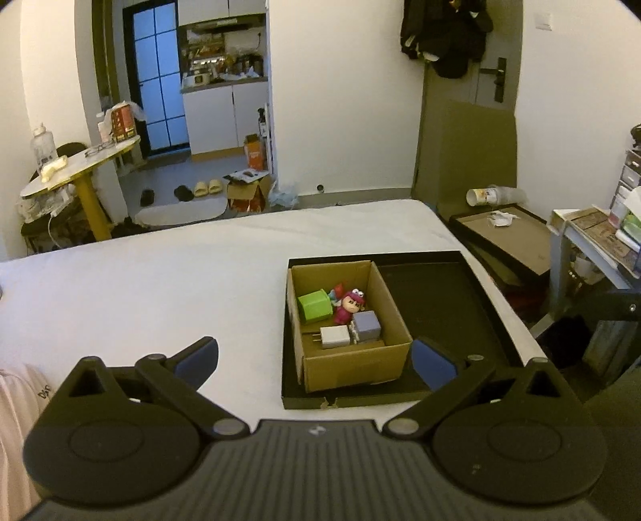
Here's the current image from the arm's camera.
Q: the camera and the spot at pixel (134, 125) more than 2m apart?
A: no
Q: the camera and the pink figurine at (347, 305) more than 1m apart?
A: no
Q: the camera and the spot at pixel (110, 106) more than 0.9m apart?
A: yes
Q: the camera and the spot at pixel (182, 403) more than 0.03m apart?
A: yes
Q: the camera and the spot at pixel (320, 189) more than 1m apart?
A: yes
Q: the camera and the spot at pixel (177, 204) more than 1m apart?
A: yes
